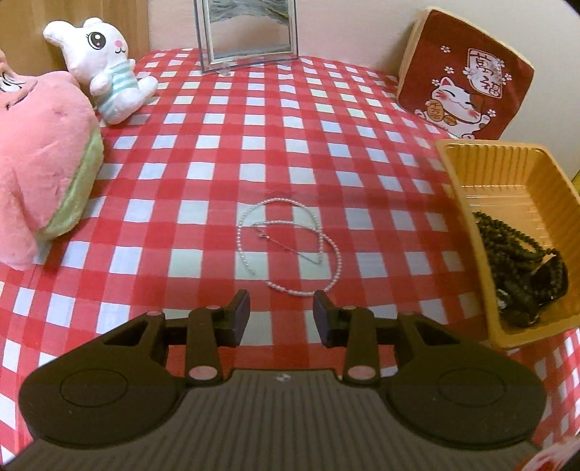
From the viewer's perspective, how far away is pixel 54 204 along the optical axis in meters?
0.156

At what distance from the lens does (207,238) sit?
229 mm

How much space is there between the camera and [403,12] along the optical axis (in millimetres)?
430

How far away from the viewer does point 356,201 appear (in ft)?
0.929

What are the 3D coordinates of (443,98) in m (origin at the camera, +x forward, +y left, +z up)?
(0.391, -0.295, 0.241)

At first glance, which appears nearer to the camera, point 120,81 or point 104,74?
point 104,74

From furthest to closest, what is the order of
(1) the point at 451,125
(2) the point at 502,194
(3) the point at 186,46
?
(3) the point at 186,46 > (1) the point at 451,125 > (2) the point at 502,194

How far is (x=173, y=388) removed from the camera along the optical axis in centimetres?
5.1

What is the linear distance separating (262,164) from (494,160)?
0.322 meters

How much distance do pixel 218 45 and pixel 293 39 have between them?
0.551ft

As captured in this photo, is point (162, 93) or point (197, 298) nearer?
point (197, 298)

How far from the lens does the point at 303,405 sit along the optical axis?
0.050 metres

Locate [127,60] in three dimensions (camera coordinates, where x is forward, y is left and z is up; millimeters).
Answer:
(267, 210, 228)

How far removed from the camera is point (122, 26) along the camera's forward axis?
0.336 meters

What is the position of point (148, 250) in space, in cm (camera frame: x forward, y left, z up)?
(21.2, 11.6, -1.8)

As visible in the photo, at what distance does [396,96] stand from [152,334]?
0.584m

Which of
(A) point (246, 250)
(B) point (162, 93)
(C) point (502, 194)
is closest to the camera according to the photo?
(A) point (246, 250)

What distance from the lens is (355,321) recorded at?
8.8 centimetres

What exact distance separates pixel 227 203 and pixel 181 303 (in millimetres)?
106

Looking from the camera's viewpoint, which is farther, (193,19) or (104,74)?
(193,19)

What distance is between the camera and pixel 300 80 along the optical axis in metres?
0.446

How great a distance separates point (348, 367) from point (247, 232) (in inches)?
7.35

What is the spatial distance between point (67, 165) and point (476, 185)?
1.566 feet
